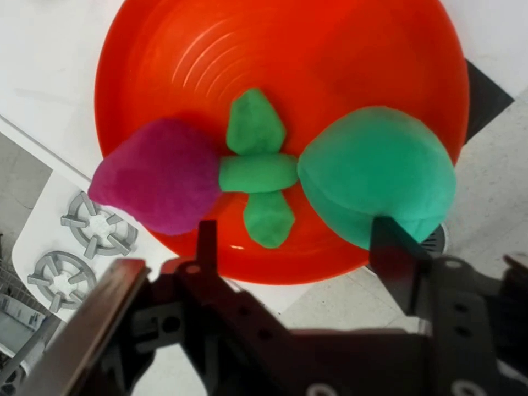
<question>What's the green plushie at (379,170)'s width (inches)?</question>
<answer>2.2</answer>
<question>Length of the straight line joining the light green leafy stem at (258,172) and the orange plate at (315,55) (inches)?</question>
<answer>2.5</answer>
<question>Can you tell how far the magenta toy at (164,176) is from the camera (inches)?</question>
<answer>7.7</answer>
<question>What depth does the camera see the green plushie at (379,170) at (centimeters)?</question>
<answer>15.8</answer>
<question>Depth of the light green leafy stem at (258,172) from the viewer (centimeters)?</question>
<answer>20.8</answer>
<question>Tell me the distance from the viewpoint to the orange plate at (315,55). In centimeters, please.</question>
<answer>19.9</answer>
